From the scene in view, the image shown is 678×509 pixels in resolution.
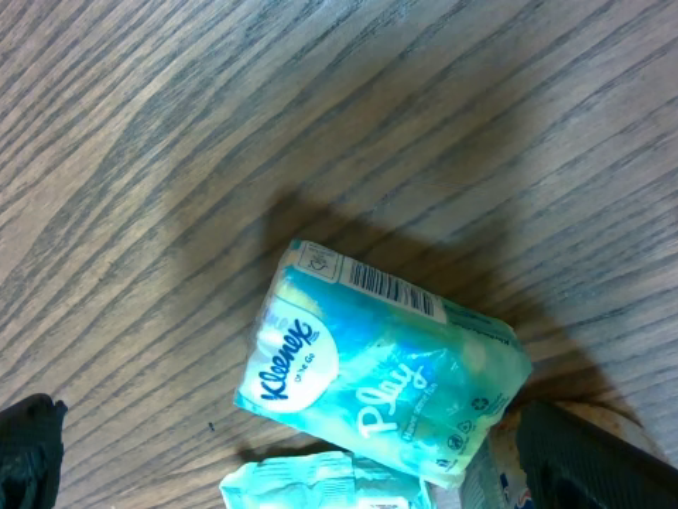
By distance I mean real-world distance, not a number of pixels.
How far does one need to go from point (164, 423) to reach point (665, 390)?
180mm

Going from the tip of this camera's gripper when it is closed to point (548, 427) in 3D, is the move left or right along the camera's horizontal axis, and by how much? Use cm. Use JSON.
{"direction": "right", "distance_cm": 4.7}

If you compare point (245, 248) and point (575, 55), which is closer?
point (575, 55)

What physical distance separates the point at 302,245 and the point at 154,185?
52 millimetres

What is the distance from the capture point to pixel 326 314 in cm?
12.5

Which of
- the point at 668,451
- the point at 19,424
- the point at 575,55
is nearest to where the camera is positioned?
the point at 19,424

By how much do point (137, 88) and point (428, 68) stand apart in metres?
0.08

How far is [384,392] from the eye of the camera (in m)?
0.13

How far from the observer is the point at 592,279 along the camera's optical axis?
0.14 metres

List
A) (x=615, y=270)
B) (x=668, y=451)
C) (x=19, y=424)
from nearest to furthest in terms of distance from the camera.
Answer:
(x=19, y=424) → (x=615, y=270) → (x=668, y=451)

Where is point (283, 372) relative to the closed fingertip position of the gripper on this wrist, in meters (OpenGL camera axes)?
(-0.008, 0.000, -0.038)

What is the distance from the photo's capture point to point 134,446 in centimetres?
18.8

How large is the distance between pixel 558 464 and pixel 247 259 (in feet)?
0.33

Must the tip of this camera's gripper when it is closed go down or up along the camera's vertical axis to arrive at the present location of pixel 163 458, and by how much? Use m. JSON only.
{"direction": "down", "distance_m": 0.053}

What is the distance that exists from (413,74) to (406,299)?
6.2cm

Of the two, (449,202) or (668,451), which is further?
(668,451)

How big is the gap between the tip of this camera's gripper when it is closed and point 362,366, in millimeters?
37

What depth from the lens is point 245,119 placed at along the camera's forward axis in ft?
0.43

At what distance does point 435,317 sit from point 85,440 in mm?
162

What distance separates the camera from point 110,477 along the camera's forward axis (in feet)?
0.65

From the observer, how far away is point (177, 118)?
13.3 centimetres

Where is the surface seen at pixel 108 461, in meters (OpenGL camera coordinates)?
(-0.102, -0.091, -0.193)

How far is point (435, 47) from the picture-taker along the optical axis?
0.400ft

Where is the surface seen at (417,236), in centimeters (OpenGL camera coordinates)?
(2.4, 0.5, -14.2)

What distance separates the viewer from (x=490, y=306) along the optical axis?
14.9cm

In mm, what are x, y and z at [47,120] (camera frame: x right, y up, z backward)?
(-92, 42, -137)

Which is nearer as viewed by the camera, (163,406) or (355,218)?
(355,218)
